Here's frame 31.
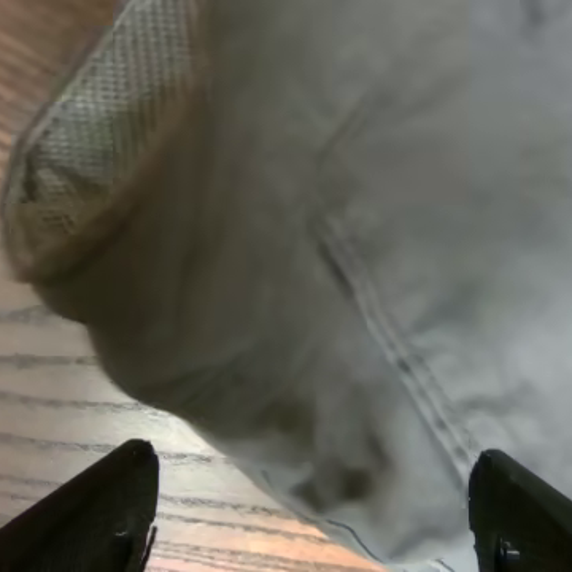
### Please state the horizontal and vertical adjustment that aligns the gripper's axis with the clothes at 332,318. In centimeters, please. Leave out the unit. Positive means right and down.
+0.4, -1.5

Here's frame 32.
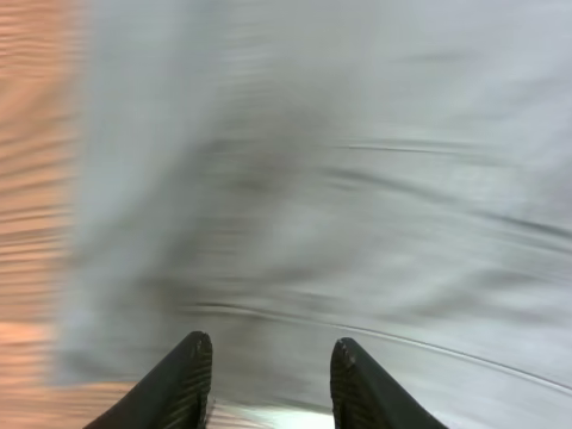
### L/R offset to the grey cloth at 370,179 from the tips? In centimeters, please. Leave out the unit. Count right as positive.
+4.7

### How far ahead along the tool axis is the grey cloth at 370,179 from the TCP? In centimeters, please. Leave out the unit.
10.7

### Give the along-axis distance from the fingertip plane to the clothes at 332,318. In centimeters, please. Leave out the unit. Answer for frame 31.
3.1

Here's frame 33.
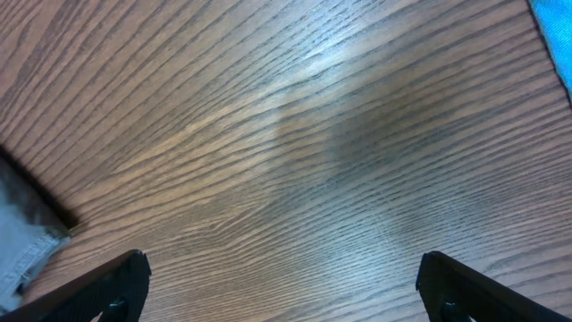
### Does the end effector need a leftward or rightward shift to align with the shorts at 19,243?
left

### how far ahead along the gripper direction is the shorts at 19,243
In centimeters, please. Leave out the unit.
12.8

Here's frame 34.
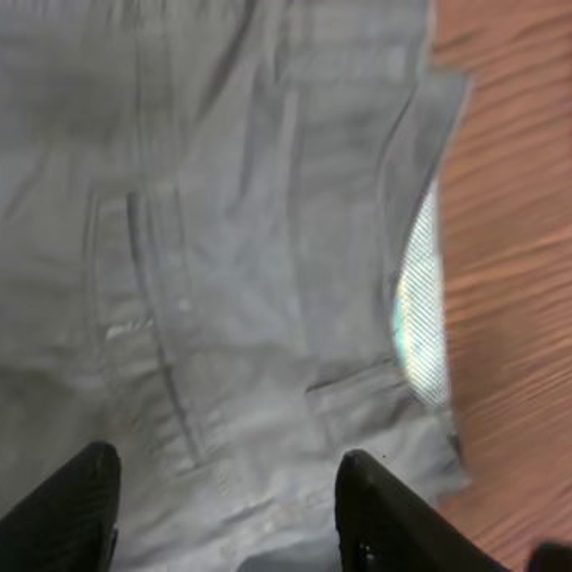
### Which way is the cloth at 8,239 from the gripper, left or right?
left

